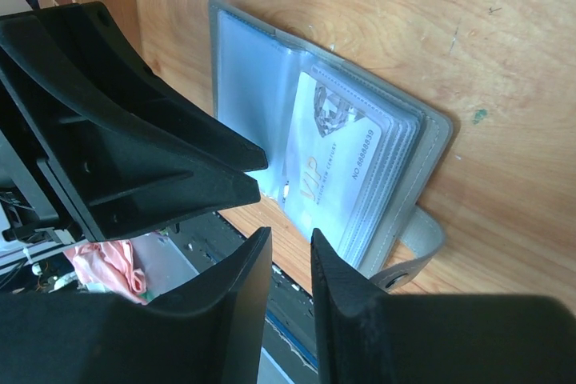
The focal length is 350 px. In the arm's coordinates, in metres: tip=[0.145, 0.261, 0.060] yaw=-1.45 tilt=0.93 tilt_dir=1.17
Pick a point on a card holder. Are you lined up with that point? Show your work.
Card holder: at (299, 100)
Where the gripper would land if it went straight down: (338, 212)
Offset right in the image ≈ -0.029 m
Offset up in the image ≈ 0.049 m
Image right, in the arm's axes = (cos(yaw), sin(yaw)) = (cos(-1.45), sin(-1.45)) = (0.121, -0.993)
Image up, in the arm's axes = (-sin(yaw), cos(yaw)) = (0.993, 0.121)
Move = offset right * image right + offset up * image up = -0.029 * (0.121, -0.993) + 0.049 * (0.993, 0.121) = (0.045, 0.035) m
Goal = tip + move = (0.145, 0.261) + (0.045, 0.035) = (0.190, 0.296) m
Length of the move = sqrt(0.045^2 + 0.035^2) = 0.057 m
Lined up (within 0.02 m)? 0.057 >= 0.02, so no
